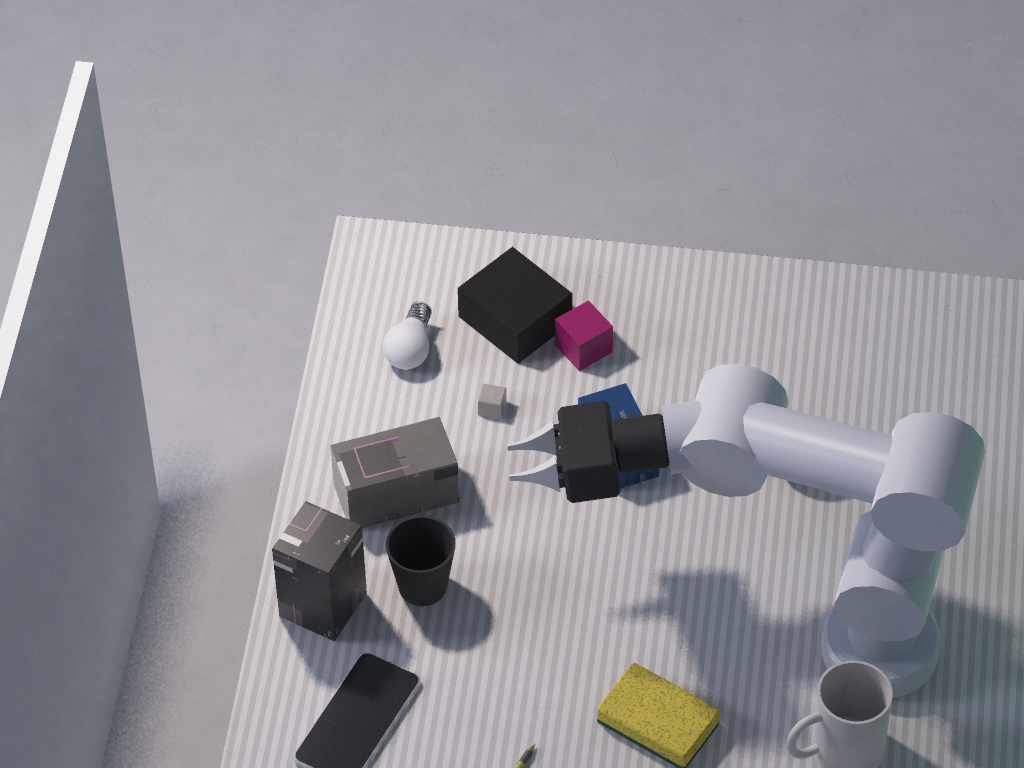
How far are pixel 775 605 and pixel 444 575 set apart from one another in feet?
1.175

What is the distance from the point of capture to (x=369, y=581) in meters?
3.756

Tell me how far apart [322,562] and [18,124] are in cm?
163.2

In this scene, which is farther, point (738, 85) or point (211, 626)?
point (738, 85)

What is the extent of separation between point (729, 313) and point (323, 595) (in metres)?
0.635

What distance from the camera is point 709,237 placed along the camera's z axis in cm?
491.4

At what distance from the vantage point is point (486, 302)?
392.4 centimetres

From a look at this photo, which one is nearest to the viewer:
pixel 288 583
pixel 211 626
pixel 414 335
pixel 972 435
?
pixel 972 435

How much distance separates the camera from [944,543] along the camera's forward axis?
3.427 m

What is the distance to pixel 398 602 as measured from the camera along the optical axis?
3.739m

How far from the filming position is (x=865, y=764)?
358.1 centimetres

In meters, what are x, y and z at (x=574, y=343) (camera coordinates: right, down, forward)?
(0.070, -0.045, 3.902)

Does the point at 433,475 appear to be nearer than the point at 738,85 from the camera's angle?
Yes

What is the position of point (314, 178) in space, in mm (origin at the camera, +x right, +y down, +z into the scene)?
(-283, -295, 4988)

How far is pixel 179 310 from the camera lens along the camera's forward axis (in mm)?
4840

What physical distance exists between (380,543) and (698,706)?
16.11 inches

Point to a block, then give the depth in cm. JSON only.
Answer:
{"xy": [492, 401], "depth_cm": 387.1}

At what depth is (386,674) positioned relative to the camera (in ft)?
12.048
